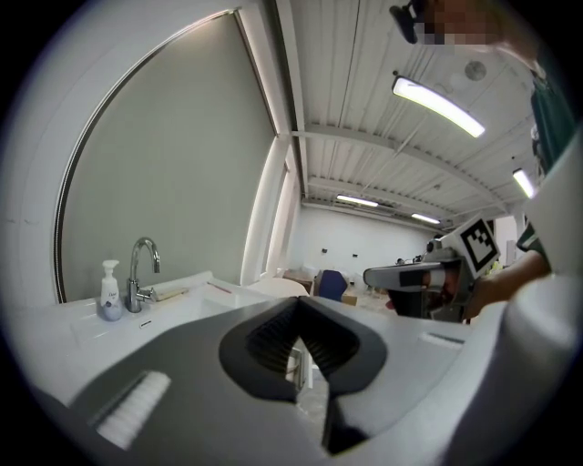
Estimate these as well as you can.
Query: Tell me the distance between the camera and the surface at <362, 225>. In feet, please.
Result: about 13.4 feet
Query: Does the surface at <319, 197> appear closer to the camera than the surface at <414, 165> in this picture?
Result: no
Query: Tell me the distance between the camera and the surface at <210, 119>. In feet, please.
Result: about 2.1 feet
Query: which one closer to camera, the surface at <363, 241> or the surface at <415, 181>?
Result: the surface at <415, 181>
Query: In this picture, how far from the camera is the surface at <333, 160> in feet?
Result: about 8.6 feet
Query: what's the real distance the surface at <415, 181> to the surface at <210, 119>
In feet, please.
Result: about 12.3 feet
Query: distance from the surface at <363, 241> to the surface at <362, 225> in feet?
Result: about 1.7 feet
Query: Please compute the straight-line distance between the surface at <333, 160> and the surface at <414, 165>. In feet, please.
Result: about 5.3 feet
